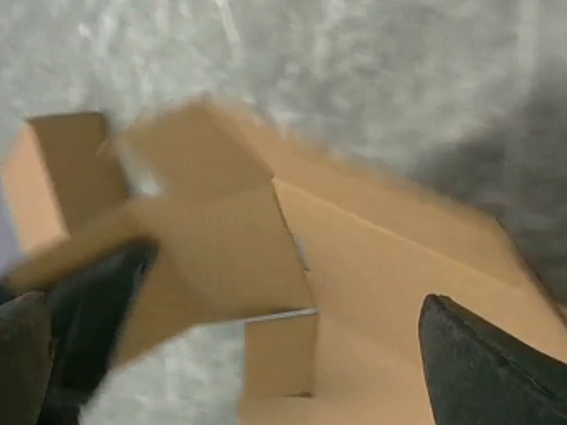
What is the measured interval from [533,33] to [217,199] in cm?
13.5

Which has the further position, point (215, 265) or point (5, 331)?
point (215, 265)

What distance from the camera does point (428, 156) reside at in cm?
29.2

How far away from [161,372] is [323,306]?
25.8 cm

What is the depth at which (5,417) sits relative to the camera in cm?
11.9

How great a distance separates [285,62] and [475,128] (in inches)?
4.74

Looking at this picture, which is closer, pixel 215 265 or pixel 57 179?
pixel 215 265

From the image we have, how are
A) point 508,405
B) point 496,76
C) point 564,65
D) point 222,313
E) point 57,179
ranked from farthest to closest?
1. point 57,179
2. point 222,313
3. point 496,76
4. point 564,65
5. point 508,405

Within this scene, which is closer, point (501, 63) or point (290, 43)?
point (501, 63)

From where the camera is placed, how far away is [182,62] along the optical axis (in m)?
0.426

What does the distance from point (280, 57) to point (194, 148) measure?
0.141 metres

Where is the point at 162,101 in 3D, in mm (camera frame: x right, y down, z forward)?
(-84, -77, 453)

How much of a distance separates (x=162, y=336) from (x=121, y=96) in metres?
0.242

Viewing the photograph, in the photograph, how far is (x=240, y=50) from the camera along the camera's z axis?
0.378 metres

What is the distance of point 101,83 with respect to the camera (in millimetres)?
518

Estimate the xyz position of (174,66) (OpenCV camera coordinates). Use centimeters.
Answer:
(-7.3, -9.7, 43.4)

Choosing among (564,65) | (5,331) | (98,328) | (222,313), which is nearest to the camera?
(5,331)

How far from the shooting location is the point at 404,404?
324 millimetres

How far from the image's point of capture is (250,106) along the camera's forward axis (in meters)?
0.380

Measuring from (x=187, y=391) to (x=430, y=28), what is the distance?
339mm

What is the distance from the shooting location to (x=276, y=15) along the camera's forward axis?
1.150 ft

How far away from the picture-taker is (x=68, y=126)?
19.86 inches

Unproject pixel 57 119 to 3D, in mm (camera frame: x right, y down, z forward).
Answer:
(-176, -72, 501)
